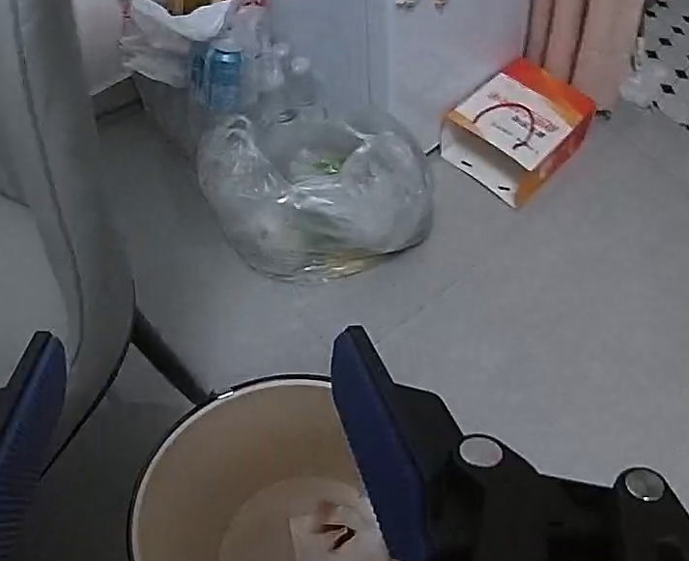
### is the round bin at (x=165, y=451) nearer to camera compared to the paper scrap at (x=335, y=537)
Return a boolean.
true

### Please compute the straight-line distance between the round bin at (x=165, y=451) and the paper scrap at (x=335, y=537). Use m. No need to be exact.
0.26

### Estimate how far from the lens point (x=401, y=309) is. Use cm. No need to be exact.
99

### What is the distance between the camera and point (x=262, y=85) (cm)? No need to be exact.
96

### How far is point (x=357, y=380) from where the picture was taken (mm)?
108

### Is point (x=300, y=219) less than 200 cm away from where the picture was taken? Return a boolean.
true

